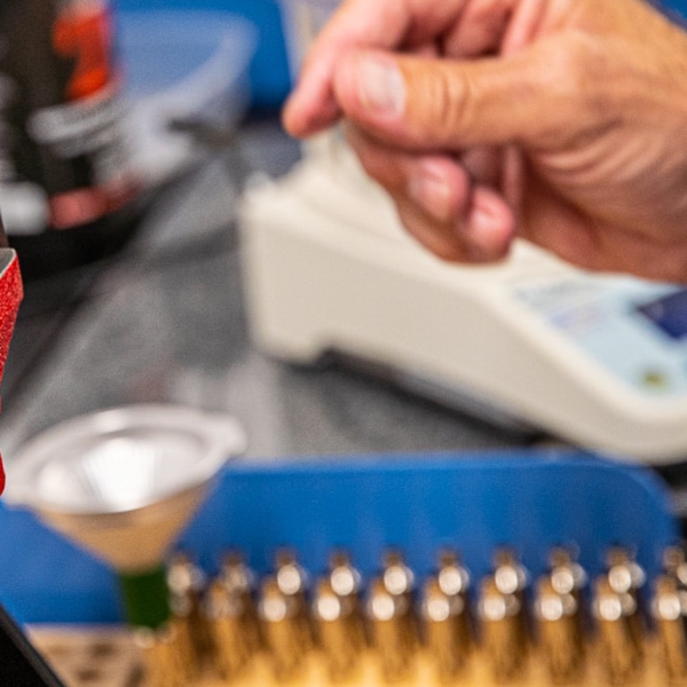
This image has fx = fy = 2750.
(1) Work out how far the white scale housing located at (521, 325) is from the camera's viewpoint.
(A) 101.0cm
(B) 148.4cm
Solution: A
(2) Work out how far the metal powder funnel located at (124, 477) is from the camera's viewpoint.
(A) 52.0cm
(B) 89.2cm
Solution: B
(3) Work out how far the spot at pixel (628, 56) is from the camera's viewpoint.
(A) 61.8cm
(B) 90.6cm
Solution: B
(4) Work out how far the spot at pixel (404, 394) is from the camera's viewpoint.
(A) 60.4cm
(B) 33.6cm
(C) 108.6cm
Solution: C
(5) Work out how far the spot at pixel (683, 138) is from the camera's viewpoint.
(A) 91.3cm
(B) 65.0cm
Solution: A
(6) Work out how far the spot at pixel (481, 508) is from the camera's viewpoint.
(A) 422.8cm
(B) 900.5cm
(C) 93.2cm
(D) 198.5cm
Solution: C
